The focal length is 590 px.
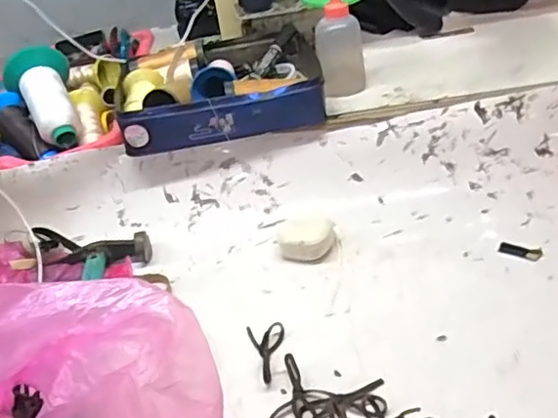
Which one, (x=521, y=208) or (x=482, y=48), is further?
(x=482, y=48)

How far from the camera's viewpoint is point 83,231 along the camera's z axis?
730mm

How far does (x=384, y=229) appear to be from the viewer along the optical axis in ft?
2.239

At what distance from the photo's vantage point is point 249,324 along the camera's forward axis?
0.580 metres

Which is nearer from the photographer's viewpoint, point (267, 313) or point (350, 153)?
point (267, 313)

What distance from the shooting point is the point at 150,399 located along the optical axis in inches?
13.32

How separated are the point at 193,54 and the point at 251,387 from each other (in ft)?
1.551

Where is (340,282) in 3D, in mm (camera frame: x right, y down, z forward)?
(64, 77, 619)

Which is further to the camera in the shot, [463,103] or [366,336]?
[463,103]

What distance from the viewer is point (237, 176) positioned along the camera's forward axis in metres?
0.729

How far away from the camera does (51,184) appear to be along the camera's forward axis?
0.726 meters

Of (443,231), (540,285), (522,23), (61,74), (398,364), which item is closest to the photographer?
(398,364)

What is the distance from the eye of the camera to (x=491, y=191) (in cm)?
71.2

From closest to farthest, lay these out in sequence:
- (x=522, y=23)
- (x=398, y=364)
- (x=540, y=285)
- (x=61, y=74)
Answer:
(x=398, y=364)
(x=540, y=285)
(x=61, y=74)
(x=522, y=23)

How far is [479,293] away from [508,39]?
43.4 cm

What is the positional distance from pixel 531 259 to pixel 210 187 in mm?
370

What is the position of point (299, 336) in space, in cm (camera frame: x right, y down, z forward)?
(1.9, 12.1, 56.1)

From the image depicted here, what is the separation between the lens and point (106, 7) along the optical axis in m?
1.985

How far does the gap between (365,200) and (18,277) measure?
0.414 meters

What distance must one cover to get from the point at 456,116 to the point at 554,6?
1.177 ft

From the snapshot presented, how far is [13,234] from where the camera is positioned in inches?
28.03

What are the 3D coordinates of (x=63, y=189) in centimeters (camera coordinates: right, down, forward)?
(-27.2, -2.4, 73.1)

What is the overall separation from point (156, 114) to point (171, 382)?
403mm
